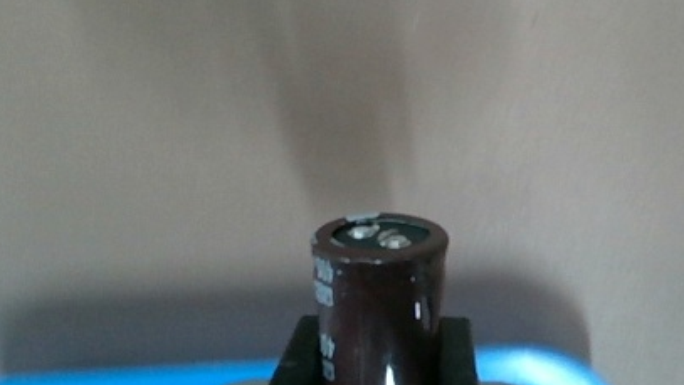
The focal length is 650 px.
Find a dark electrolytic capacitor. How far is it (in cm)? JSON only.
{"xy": [378, 263], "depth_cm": 13.1}
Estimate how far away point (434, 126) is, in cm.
22.4
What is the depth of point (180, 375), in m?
0.206
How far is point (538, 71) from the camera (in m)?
0.219
